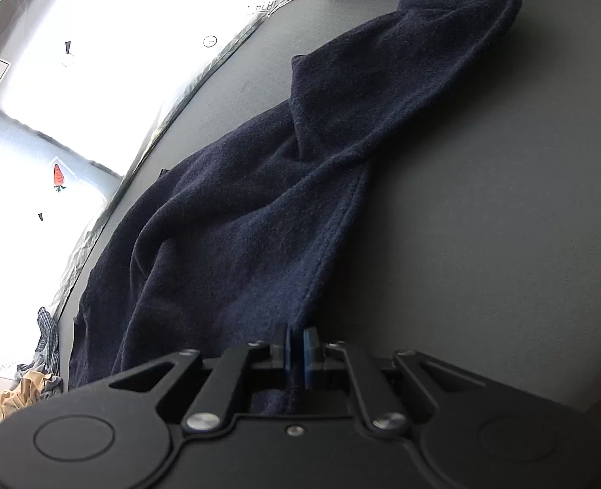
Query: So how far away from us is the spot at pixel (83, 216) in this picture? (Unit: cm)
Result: 66.1
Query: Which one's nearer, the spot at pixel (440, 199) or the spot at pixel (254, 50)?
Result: spot at pixel (440, 199)
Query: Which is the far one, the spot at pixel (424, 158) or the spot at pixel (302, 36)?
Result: spot at pixel (302, 36)
